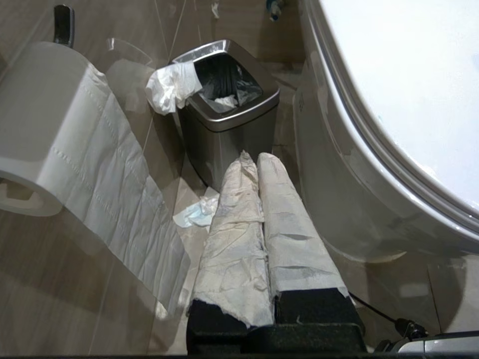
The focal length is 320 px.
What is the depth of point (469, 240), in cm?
34.6
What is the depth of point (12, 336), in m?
0.288
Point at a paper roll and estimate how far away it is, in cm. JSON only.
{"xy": [29, 129], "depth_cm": 18.1}
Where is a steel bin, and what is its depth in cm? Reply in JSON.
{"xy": [228, 114], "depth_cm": 59.7}
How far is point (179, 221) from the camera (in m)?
0.814
